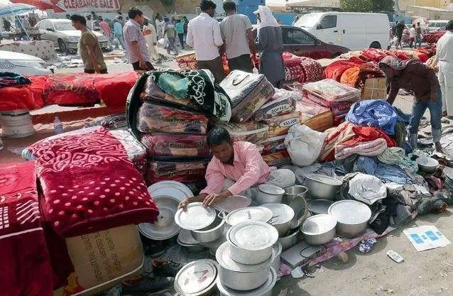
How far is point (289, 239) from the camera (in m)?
2.625
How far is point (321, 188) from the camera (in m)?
3.146
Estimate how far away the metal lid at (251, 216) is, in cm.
244.5
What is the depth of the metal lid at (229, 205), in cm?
274.2
